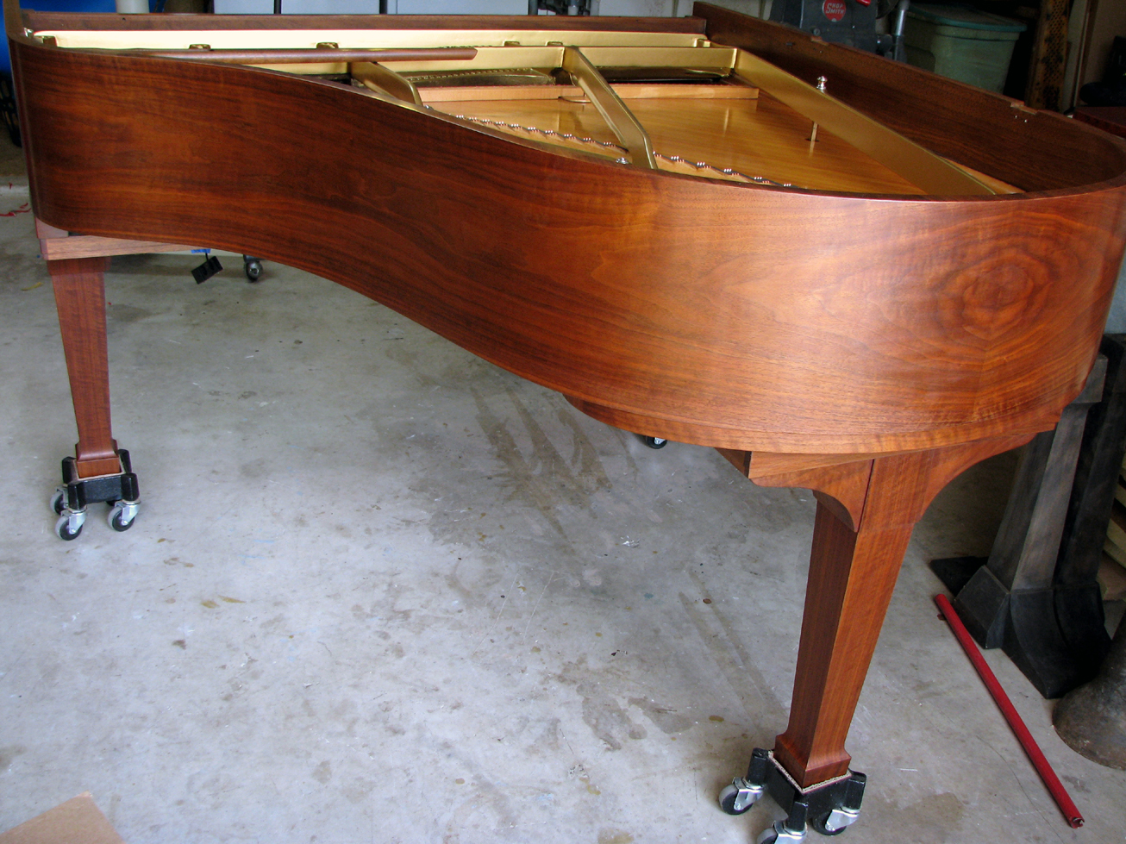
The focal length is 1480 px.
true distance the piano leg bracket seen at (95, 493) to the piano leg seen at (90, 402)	21 cm
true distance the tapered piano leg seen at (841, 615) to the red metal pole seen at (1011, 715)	67 cm
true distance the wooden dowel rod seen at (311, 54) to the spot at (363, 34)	28 cm
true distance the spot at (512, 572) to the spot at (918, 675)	88 cm
